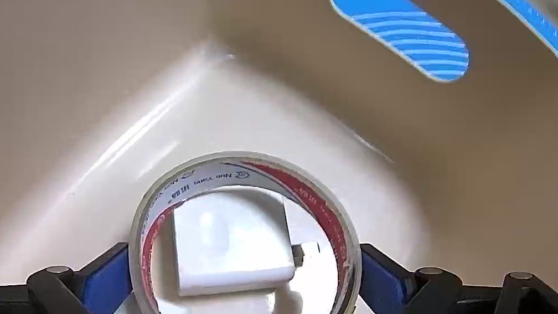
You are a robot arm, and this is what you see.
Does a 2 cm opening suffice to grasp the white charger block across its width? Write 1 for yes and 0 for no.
0

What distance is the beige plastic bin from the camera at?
17.3 cm.

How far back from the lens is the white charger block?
17.3 cm.

